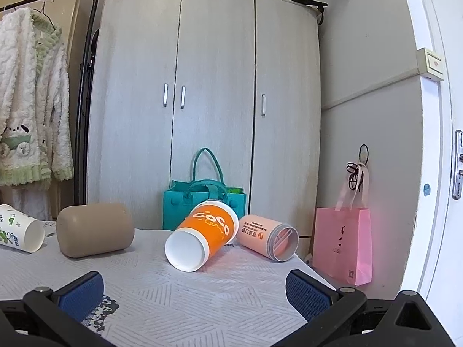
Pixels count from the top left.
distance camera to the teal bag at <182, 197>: 975 millimetres.
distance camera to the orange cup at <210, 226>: 398 millimetres.
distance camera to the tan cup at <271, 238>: 422 millimetres.
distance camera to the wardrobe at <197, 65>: 1087 millimetres.
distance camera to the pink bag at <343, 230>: 918 millimetres.
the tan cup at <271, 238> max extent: 103 millimetres.
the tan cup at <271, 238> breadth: 58 millimetres.
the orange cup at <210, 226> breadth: 64 millimetres.
